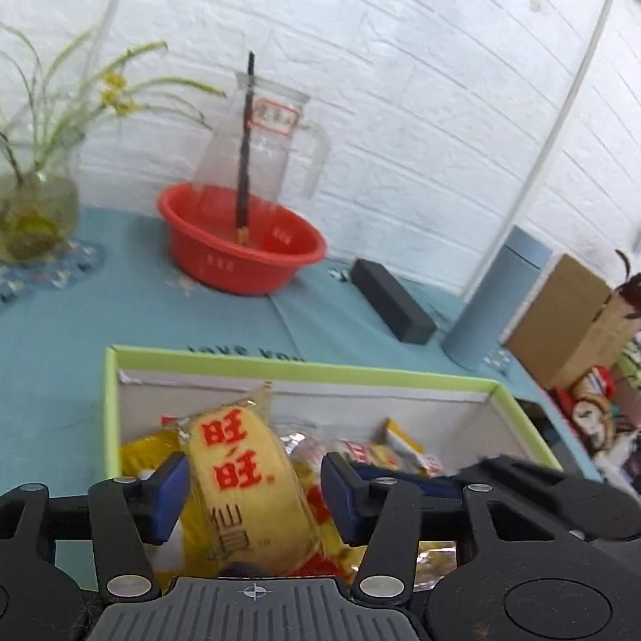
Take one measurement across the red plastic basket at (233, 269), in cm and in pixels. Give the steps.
Real span ≈ 14.5 cm
Edges: (169, 228), (312, 263)
Span in pixels = √((312 − 169)² + (263 − 228)²) = 147 px
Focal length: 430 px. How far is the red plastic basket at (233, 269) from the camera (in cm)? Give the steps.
Depth = focal length × real span / span in pixels = 430 × 14.5 / 147 = 42.4 cm
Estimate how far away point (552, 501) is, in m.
0.135
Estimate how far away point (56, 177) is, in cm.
34.5
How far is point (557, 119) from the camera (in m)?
0.505
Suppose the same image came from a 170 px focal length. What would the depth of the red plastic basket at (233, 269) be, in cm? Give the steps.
Depth = focal length × real span / span in pixels = 170 × 14.5 / 147 = 16.8 cm
